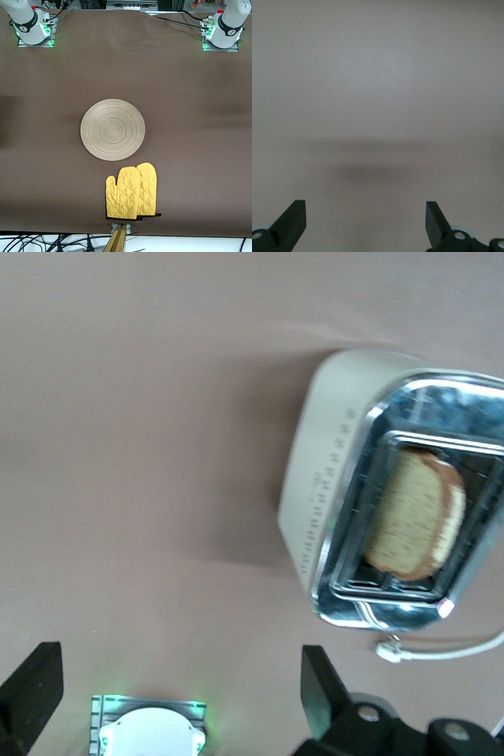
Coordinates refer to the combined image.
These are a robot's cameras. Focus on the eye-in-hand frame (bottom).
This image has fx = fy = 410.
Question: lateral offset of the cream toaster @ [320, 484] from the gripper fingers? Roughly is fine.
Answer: Right 0.11 meters.

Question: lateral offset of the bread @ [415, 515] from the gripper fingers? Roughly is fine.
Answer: Right 0.17 meters.

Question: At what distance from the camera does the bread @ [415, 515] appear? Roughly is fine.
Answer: 0.32 meters.

